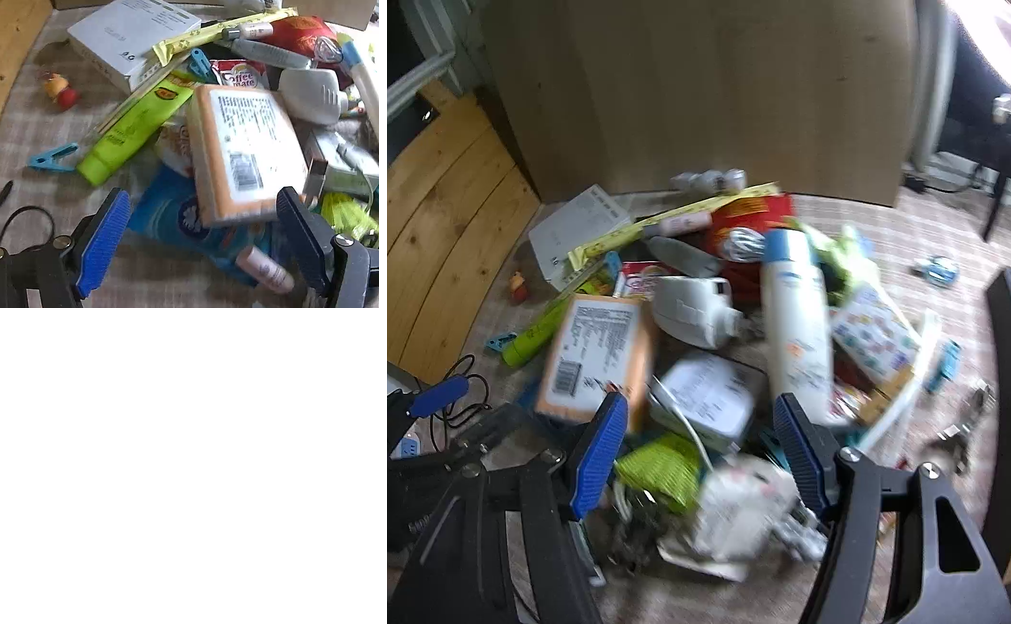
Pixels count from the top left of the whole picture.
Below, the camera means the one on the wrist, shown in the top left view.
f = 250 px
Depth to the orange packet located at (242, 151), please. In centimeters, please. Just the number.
17.5

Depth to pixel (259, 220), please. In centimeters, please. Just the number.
16.2

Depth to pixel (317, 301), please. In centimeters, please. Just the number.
15.9

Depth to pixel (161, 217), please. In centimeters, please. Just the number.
18.7

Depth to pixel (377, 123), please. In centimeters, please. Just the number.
19.5

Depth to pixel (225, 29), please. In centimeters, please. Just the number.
24.1

